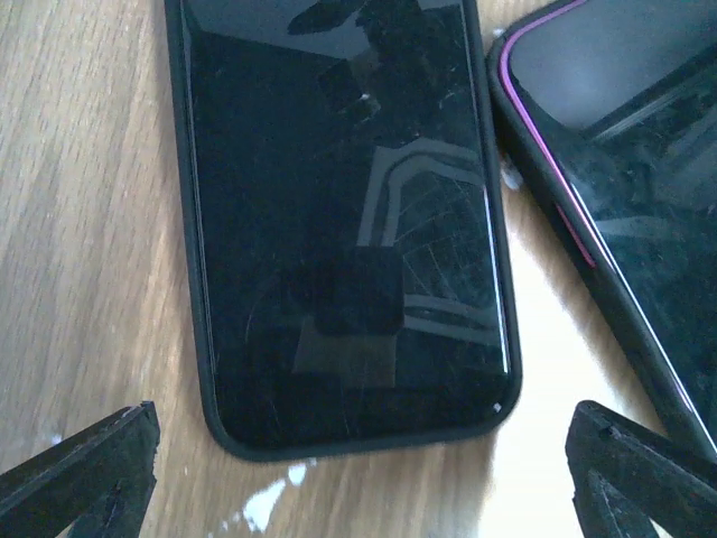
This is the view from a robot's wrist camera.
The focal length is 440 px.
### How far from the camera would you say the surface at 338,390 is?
around 0.103 metres

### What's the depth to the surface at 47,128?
around 0.112 metres

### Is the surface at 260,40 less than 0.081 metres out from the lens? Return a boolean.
false

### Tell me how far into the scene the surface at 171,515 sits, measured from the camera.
around 0.110 metres

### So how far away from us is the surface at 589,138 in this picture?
around 0.108 metres

